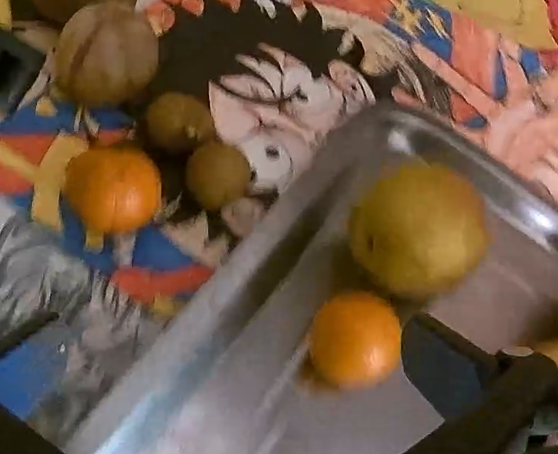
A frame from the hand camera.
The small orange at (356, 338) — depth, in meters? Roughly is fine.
I'd say 0.20 m.
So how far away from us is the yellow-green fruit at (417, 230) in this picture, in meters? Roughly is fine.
Roughly 0.21 m from the viewpoint.
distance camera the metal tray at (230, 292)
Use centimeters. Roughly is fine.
About 21 cm.
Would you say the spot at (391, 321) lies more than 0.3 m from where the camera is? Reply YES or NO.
NO.
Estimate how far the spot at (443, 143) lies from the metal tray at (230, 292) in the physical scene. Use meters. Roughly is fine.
approx 0.15 m
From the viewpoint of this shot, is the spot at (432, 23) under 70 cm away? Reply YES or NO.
YES.
